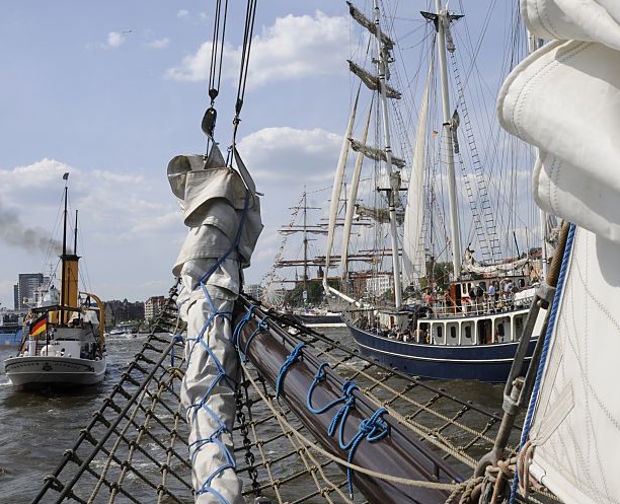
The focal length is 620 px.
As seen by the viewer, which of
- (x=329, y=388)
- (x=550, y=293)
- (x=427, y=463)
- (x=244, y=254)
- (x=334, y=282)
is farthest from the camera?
(x=334, y=282)

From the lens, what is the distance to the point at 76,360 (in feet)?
57.7

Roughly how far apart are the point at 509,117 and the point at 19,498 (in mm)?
9453

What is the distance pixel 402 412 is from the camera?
12.1 metres

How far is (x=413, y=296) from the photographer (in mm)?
30133

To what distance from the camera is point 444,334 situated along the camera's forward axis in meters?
19.3

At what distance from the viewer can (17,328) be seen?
53.7m

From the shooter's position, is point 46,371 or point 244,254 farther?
point 46,371

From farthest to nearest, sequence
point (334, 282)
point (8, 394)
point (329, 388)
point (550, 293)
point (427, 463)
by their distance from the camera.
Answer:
point (334, 282) → point (8, 394) → point (329, 388) → point (427, 463) → point (550, 293)

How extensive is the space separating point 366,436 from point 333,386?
16.5 inches

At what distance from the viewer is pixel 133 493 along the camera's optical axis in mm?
8585

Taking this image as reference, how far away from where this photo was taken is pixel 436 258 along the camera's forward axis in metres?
29.8

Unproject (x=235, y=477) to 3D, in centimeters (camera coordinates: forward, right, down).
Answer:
(262, -31, 95)

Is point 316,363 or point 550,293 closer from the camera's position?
point 550,293

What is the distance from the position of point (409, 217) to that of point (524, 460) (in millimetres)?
27561

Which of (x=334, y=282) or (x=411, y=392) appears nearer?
(x=411, y=392)

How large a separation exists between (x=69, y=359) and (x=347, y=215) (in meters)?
18.7

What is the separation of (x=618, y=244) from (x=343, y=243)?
109 ft

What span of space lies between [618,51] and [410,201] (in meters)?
27.7

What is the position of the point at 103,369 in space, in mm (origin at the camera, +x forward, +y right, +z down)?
(19995, -6610, 3769)

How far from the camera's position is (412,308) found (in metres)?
23.1

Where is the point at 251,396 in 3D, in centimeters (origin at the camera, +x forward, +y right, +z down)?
(1181, -111, 273)

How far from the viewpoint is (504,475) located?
1408 mm
